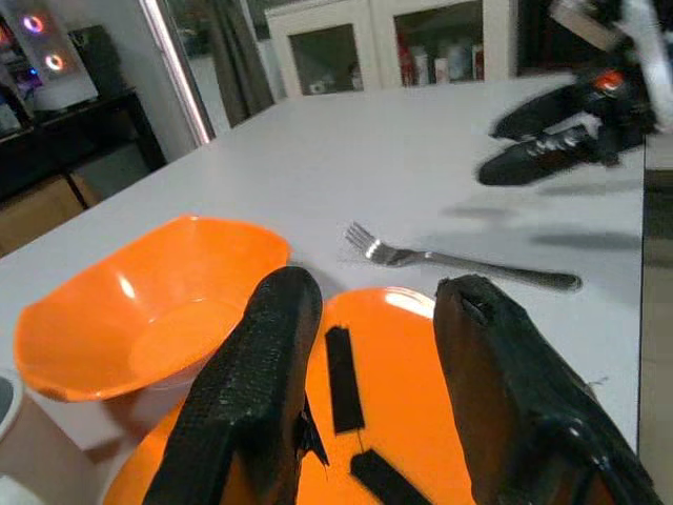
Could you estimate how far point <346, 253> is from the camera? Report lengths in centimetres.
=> Roughly 38.7cm.
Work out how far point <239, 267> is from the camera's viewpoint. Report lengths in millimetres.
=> Roughly 353mm.
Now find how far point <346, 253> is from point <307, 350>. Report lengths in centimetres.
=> Roughly 30.8cm.
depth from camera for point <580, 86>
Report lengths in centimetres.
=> Roughly 26.5cm.
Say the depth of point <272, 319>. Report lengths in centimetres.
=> Roughly 7.3cm.
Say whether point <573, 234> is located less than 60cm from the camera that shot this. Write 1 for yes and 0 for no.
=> 1
